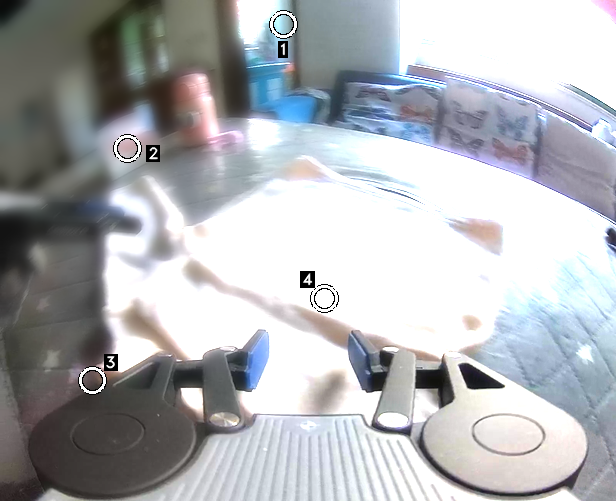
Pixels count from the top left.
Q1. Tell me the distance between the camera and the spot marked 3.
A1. 161 millimetres

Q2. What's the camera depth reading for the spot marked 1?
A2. 3035 millimetres

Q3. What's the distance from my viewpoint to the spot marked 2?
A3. 430 millimetres

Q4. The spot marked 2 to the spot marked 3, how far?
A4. 448 millimetres

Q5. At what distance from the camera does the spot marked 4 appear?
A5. 221 millimetres

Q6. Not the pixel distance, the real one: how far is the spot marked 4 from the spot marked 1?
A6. 4541 millimetres

